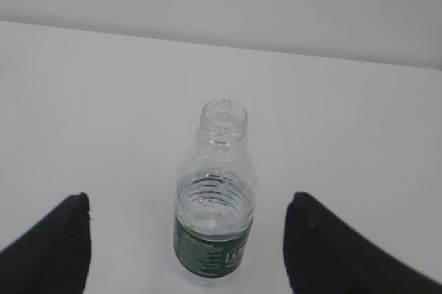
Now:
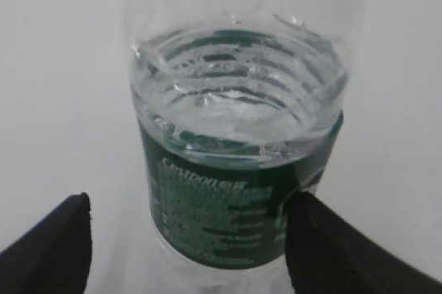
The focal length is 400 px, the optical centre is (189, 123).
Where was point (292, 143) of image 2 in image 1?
[232, 232]
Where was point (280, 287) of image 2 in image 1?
[230, 288]
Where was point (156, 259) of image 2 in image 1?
[173, 270]
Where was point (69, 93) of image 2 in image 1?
[128, 171]
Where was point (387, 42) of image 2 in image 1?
[315, 153]
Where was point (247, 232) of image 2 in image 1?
[214, 262]
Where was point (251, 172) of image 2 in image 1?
[215, 242]
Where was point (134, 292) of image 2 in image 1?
[162, 284]
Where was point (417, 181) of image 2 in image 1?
hidden
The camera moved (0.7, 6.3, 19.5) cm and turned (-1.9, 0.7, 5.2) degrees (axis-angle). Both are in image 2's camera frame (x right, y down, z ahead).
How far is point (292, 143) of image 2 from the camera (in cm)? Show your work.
In image 1: (232, 232)
Lens distortion: small
With the camera's turn undone = (232, 232) rotated by (1.9, -0.7, -5.2) degrees = (236, 214)
Disparity in y = 214 − 143 = 71 px
Pixels from centre = 214 − 123 = 91 px
Depth = (focal length × move down − pixels from centre × move ahead) / disparity = (400 × 6.3 − 91 × 19.5) / 71 = (2520 − 1774.5) / 71 = 745.5 / 71 = 10.5 cm
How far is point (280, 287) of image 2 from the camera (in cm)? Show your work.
In image 1: (230, 288)
Lens distortion: small
With the camera's turn undone = (230, 288) rotated by (1.9, -0.7, -5.2) degrees = (239, 268)
Disparity in x = 239 − 280 = -41 px
Pixels from centre = 239 − 189 = 50 px
Depth = (focal length × move right − pixels from centre × move ahead) / disparity = (400 × 0.7 − 50 × 19.5) / (-41) = (280 − 975) / (-41) = -695 / (-41) = 17.0 cm
